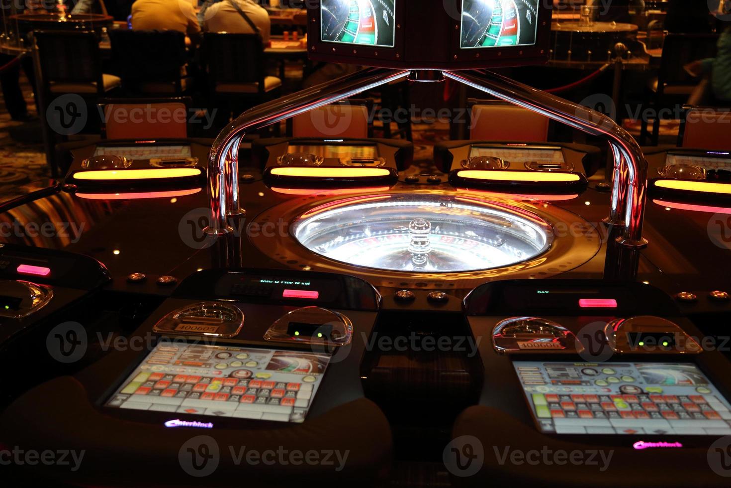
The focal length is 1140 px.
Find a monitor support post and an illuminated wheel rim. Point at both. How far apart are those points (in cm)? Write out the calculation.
Monitor support post: pixel (476, 79), depth ~ 273.1 cm
Illuminated wheel rim: pixel (542, 264), depth ~ 284.6 cm
Offset across the image ~ 48.1 cm
Depth offset = 284.6 - 273.1 = 11.5 cm
Distance = sqrt(offset across the image**2 + depth offset**2) = sqrt(48.1**2 + 11.5**2) = 49.5 cm
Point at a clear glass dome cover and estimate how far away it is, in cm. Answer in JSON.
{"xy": [423, 232], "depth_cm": 328.0}
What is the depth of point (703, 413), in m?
2.25
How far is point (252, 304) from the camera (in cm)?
262.6
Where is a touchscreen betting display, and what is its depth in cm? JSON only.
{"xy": [224, 381], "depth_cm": 234.5}
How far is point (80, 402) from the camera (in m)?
2.27
